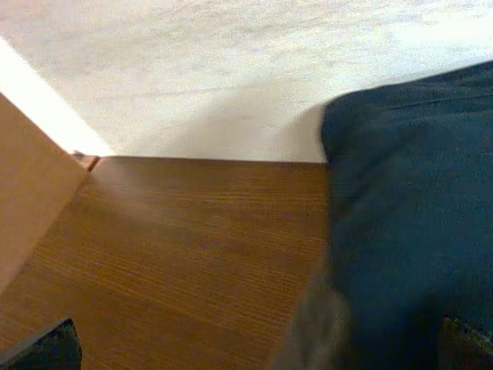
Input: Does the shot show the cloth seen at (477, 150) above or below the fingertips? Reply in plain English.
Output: The cloth seen at (477, 150) appears above the fingertips in the shot.
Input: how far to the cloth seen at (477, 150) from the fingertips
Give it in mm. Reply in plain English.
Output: The Euclidean distance from the gripper fingertips to the cloth seen at (477, 150) is 117mm.
